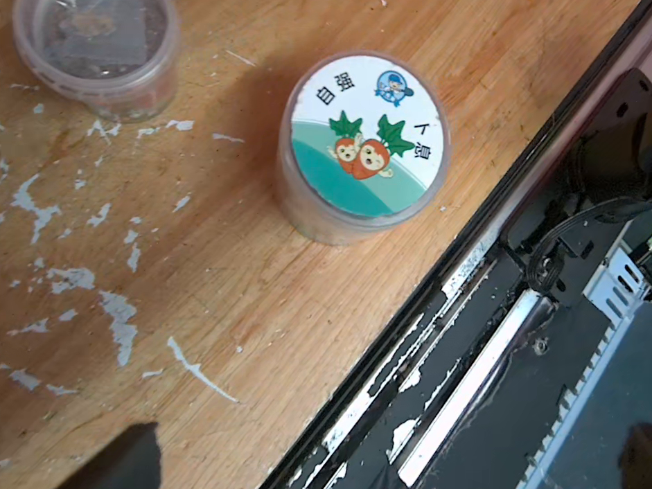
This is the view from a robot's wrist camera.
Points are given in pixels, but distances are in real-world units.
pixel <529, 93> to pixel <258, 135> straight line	20.7 cm
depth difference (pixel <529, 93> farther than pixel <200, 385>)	5.6 cm
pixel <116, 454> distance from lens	9.4 cm
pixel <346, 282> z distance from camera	29.7 cm
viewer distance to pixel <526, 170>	32.8 cm
